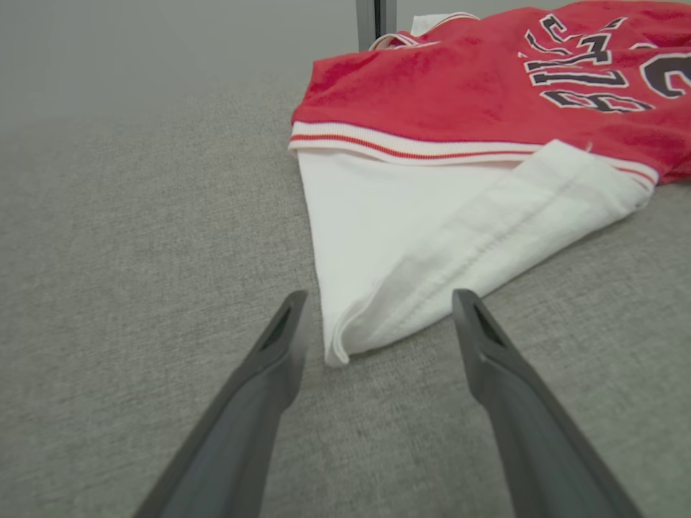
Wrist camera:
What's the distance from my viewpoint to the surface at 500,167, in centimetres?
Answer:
14.7 centimetres
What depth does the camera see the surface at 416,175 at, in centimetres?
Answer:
15.2 centimetres
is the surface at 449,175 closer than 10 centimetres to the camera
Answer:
no
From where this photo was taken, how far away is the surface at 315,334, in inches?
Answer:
4.6 inches
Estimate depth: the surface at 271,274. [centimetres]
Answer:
13.3 centimetres
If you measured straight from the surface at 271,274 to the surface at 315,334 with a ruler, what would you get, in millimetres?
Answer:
31 millimetres
